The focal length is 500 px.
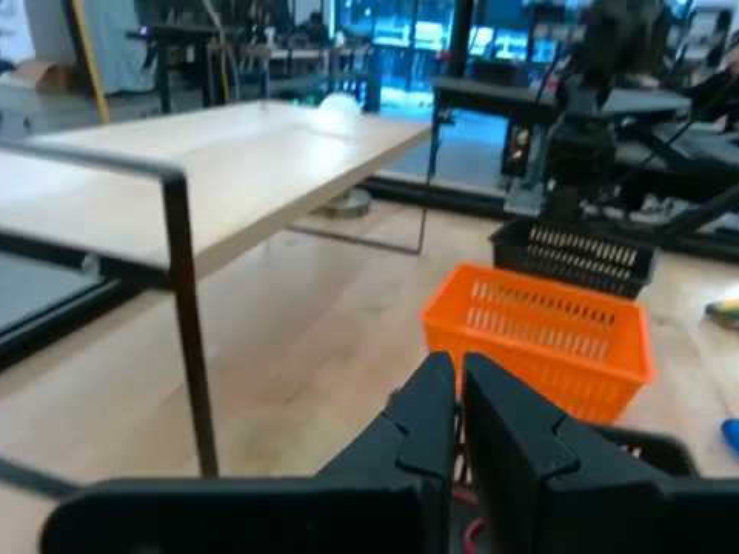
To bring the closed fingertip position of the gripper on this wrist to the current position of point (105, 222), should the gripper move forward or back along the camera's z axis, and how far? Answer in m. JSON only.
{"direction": "forward", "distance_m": 0.105}

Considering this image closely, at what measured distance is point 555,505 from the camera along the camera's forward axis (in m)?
0.055

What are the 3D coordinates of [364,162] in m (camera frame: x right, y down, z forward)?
(-0.003, -0.080, 0.350)

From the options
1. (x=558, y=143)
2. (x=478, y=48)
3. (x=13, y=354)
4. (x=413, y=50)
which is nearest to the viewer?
(x=13, y=354)

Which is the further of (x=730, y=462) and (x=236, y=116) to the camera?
(x=236, y=116)

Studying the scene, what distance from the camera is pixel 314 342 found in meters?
0.411

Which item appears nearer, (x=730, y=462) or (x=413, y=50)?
(x=730, y=462)

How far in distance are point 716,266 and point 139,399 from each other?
2.230 feet

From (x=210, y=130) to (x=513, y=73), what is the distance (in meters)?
0.937

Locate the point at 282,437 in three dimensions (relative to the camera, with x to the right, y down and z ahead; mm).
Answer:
(-53, 100, 313)

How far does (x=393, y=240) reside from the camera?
618 millimetres

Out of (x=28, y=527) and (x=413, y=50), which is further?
(x=413, y=50)

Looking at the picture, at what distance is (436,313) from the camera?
1.197 ft

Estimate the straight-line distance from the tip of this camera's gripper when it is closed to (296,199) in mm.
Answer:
174

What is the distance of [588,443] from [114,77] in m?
4.540

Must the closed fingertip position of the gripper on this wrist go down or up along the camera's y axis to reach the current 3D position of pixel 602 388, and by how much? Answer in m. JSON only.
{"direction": "down", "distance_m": 0.050}

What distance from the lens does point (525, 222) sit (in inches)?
22.81

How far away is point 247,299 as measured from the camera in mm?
468

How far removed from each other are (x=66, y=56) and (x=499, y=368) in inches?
209.43

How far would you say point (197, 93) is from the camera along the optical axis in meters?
3.579

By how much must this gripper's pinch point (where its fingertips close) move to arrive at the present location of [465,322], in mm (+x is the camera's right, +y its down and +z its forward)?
(65, 19, 319)

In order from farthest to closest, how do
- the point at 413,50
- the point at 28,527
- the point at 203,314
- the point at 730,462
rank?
the point at 413,50, the point at 203,314, the point at 730,462, the point at 28,527

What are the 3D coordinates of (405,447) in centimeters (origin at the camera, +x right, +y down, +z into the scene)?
(0.5, 2.2, 6.4)

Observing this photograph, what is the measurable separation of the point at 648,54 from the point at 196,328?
0.472 metres

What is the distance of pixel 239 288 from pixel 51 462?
0.224 meters

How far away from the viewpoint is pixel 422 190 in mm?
773

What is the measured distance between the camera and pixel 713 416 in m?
0.348
